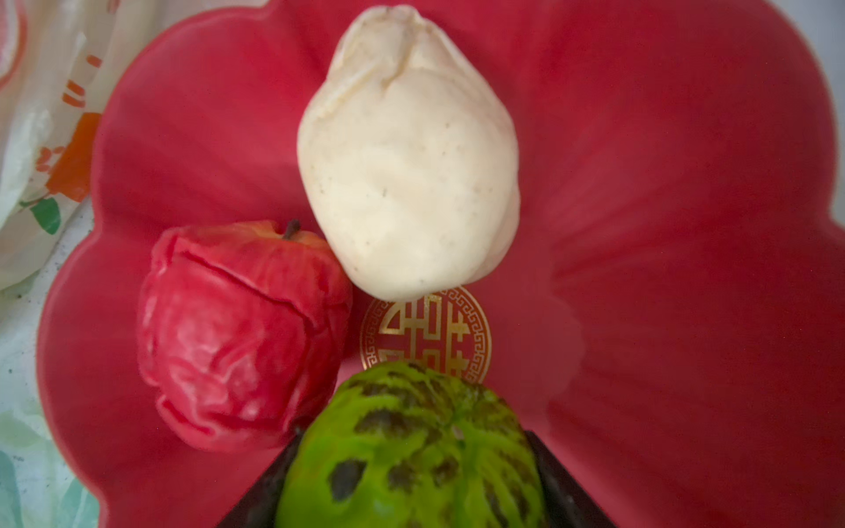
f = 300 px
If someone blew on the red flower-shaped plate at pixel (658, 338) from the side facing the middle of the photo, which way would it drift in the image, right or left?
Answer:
Right
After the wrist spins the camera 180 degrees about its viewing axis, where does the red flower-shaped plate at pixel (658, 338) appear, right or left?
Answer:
Left
